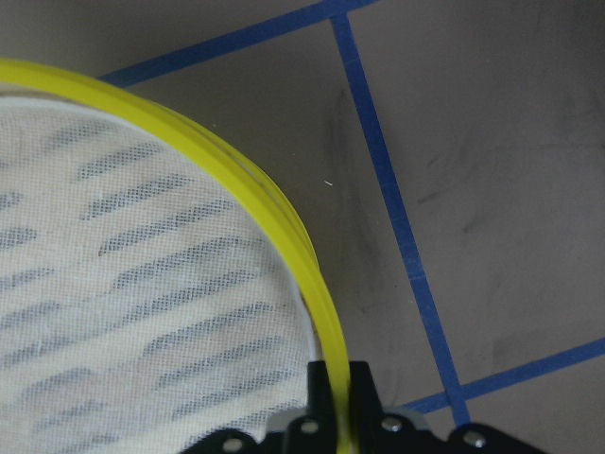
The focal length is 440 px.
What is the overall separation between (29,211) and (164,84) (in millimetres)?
113

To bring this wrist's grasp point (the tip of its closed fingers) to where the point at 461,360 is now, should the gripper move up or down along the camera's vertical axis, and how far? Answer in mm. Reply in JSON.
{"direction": "down", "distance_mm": 22}

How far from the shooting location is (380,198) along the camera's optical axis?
0.254m

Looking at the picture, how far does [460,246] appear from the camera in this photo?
10.14 inches

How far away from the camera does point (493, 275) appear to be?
259 millimetres

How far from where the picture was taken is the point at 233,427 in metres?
0.172

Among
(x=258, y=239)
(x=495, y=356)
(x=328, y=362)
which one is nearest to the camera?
(x=328, y=362)

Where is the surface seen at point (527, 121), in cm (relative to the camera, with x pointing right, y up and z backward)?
(12.6, 5.9, -25.2)

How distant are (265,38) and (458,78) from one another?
0.112m

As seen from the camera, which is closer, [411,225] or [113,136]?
[113,136]

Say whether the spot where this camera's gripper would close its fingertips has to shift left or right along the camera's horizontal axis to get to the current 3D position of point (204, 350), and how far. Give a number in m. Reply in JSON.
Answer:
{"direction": "left", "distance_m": 0.052}

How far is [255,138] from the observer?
24.9 centimetres

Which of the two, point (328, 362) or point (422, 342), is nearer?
point (328, 362)

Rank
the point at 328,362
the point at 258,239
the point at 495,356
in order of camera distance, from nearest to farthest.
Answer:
the point at 328,362 → the point at 258,239 → the point at 495,356

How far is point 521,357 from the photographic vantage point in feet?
0.866

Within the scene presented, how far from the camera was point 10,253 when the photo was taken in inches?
6.53

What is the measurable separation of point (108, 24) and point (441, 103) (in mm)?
192

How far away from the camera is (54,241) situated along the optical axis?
0.544ft

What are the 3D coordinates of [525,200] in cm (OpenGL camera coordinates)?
(12.7, 1.4, -25.6)

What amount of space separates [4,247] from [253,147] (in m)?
0.130

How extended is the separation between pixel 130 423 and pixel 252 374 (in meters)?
0.053

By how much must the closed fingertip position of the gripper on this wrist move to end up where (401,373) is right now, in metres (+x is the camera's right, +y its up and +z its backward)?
(0.045, -0.030, -0.104)

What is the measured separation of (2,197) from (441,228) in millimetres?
215

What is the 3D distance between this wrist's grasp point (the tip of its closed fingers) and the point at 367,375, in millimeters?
20

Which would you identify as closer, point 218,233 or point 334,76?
point 218,233

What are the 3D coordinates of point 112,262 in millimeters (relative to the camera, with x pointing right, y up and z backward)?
(-75, -15, -167)

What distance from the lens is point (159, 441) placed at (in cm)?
17.4
